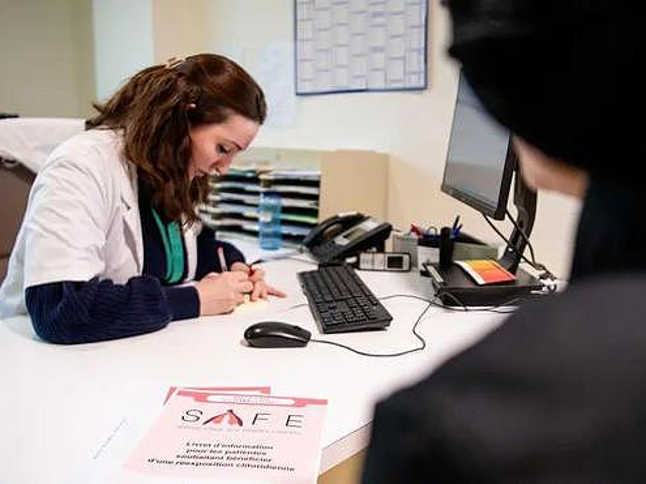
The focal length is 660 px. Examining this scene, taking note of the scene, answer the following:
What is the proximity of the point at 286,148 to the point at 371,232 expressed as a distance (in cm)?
88

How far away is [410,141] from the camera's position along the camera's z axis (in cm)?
227

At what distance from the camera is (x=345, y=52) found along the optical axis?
2.39m

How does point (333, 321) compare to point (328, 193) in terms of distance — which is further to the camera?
point (328, 193)

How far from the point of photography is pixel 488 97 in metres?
0.34

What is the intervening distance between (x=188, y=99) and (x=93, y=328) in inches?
20.3

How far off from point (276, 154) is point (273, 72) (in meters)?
0.32

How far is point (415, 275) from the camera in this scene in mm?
1710

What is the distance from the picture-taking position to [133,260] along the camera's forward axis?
1426mm

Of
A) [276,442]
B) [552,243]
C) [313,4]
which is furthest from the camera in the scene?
[313,4]

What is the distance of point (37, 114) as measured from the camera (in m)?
3.33

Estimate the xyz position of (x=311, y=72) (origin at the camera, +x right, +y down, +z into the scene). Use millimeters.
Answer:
(-44, -639, 2496)

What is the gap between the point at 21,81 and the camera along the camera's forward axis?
129 inches

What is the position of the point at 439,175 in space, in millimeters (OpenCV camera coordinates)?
(396, -227, 2237)

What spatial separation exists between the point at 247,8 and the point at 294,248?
42.6 inches

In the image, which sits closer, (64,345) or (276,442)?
(276,442)

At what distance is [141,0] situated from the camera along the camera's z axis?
2.80 meters

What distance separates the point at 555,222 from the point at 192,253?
42.5 inches

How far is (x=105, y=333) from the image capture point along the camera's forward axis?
118 centimetres

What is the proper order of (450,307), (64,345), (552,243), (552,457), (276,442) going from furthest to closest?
(552,243)
(450,307)
(64,345)
(276,442)
(552,457)

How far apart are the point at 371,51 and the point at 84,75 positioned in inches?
68.2

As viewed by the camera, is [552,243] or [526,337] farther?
[552,243]

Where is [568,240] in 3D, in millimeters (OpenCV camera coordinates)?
(147, -1, 392)
